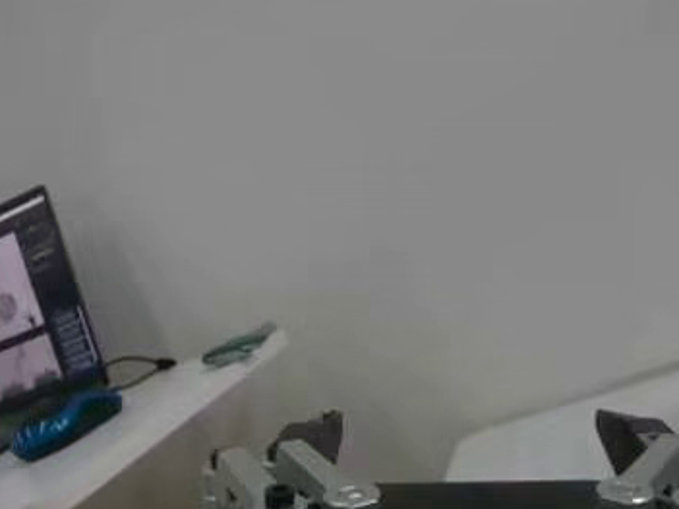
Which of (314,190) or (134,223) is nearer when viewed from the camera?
(314,190)

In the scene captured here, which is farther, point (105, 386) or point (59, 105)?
point (59, 105)

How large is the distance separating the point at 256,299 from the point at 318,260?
10.1 centimetres

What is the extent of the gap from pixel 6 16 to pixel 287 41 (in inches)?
14.84

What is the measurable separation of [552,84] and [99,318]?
66.1 cm

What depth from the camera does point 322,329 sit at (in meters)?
0.800

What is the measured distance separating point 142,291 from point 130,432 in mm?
424

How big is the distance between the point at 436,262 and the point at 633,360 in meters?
0.251

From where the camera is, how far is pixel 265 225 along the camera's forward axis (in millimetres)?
798

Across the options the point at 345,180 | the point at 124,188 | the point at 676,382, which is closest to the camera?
the point at 676,382

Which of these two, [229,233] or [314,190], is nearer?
[314,190]

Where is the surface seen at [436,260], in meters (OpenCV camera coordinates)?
(0.113, 0.007, 0.730)

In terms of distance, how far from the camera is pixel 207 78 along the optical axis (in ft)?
2.582

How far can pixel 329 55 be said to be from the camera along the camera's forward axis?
0.728m

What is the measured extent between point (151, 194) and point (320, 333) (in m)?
0.276

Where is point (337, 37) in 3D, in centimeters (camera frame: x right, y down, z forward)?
(0.0, -24.0, 72.1)

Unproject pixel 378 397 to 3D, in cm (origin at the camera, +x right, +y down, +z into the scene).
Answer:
(4.9, 17.9, 79.1)

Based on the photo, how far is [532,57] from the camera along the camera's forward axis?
2.132 feet

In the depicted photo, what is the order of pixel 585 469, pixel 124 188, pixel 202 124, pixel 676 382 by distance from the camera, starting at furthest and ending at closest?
1. pixel 124 188
2. pixel 202 124
3. pixel 676 382
4. pixel 585 469

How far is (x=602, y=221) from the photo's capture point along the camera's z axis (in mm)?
656

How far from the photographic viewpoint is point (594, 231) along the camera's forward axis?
66.1 cm

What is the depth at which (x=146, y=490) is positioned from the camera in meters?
0.955

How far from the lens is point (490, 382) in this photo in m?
0.736
